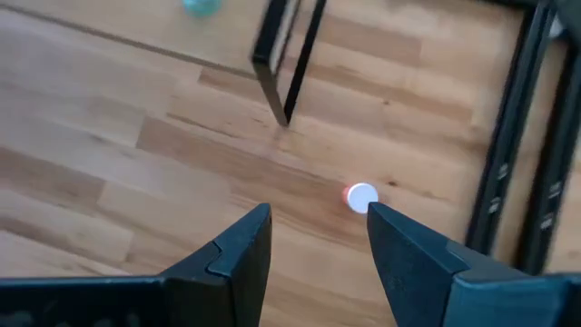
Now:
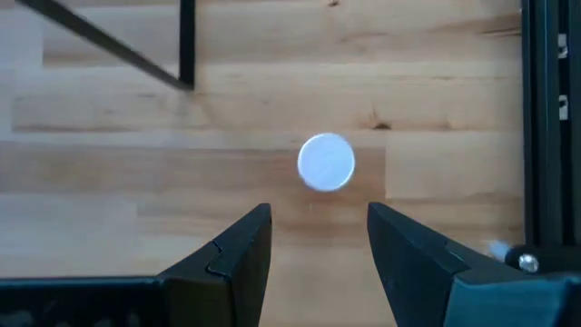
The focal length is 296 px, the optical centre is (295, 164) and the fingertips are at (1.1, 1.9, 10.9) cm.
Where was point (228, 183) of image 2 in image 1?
[293, 189]
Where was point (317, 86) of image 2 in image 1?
[362, 148]
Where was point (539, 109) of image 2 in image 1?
[484, 200]
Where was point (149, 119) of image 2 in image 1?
[254, 135]
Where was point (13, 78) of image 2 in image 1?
[174, 83]
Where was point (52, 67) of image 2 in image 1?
[203, 85]
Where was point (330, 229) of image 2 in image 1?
[344, 234]
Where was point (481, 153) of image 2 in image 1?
[443, 216]
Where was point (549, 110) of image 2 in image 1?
[485, 204]
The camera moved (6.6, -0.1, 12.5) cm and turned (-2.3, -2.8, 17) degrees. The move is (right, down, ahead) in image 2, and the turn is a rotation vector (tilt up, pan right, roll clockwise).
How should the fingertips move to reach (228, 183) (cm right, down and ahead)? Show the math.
In image 1: (293, 189)
Lens distortion: small
Corrected for the turn = (293, 189) rotated by (2.3, 2.8, -17) degrees = (313, 175)
Parallax in x = 313 - 228 = 85 px
Pixels from centre = 313 - 295 = 18 px
Depth = (focal length * move right - pixels from centre * move ahead) / parallax = (296 * 6.6 - 18 * 12.5) / 85 = (1953.6 - 225) / 85 = 1728.6 / 85 = 20.3 cm
Right of the camera = (x - centre x) * depth / focal length = (228 - 295) * 20.3 / 296 = -4.6 cm
Down from the camera = (y - centre y) * depth / focal length = (183 - 164) * 20.3 / 296 = 1.3 cm
Offset = (right, down, depth) - fingertips = (-4.6, 1.3, 20.3) - (1.1, 1.9, 10.9) = (-5.7, -0.6, 9.4) cm
Between the fingers? no
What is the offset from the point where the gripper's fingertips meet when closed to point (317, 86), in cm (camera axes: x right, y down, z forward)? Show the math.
In image 1: (362, 148)
Lens distortion: small
Corrected for the turn = (362, 148) rotated by (2.3, 2.8, -17) degrees = (368, 115)
Parallax in x = 368 - 317 = 51 px
Pixels from centre = 368 - 295 = 73 px
Depth = (focal length * move right - pixels from centre * move ahead) / parallax = (296 * 6.6 - 73 * 12.5) / 51 = (1953.6 - 912.5) / 51 = 1041.1 / 51 = 20.4 cm
Right of the camera = (x - centre x) * depth / focal length = (317 - 295) * 20.4 / 296 = 1.5 cm
Down from the camera = (y - centre y) * depth / focal length = (86 - 164) * 20.4 / 296 = -5.4 cm
Offset = (right, down, depth) - fingertips = (1.5, -5.4, 20.4) - (1.1, 1.9, 10.9) = (0.4, -7.3, 9.5) cm
Between the fingers? no
